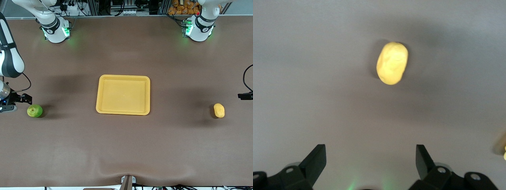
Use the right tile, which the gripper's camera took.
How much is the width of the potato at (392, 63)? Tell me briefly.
I'd estimate 2.2 inches.
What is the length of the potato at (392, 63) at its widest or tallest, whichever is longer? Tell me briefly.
My estimate is 3.3 inches.
